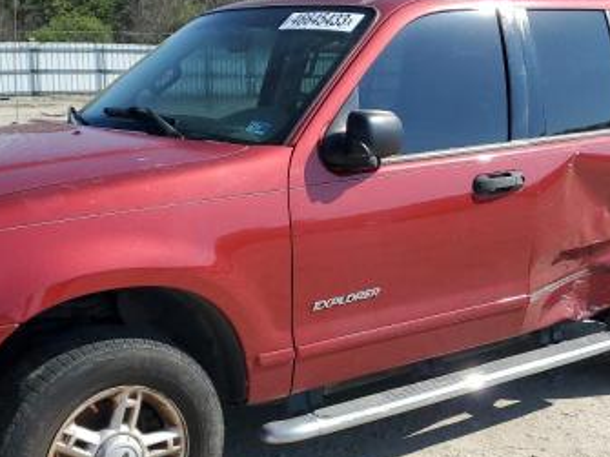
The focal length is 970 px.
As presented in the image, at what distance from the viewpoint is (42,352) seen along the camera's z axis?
309 cm

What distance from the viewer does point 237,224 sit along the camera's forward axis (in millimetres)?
3351

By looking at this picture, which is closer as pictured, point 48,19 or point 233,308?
point 233,308

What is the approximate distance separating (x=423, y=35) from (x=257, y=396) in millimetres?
1613

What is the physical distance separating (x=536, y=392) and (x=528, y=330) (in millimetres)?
838

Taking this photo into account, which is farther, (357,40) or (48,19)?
(48,19)

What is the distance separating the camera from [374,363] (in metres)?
3.85

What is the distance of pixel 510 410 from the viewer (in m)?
4.87

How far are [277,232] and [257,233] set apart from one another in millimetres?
81

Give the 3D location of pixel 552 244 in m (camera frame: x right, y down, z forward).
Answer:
(1.11, 0.08, 4.38)

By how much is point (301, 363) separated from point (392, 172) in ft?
2.66

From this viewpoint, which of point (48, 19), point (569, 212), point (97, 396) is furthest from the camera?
point (48, 19)

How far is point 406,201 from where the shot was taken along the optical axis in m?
3.77

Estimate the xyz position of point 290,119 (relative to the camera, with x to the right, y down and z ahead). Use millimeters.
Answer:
(-55, -407, 3661)

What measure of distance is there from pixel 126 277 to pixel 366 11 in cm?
159

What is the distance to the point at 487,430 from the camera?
4595 millimetres

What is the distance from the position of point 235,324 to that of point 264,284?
0.18m

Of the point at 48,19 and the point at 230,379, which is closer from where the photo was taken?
the point at 230,379

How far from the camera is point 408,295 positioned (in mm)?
3861

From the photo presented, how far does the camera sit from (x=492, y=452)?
433 centimetres

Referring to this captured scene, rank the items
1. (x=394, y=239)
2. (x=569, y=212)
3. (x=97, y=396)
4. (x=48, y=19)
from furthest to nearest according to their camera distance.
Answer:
(x=48, y=19), (x=569, y=212), (x=394, y=239), (x=97, y=396)

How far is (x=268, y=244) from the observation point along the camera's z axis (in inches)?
135

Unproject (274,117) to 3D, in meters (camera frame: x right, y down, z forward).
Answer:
(-0.12, -0.42, 3.73)
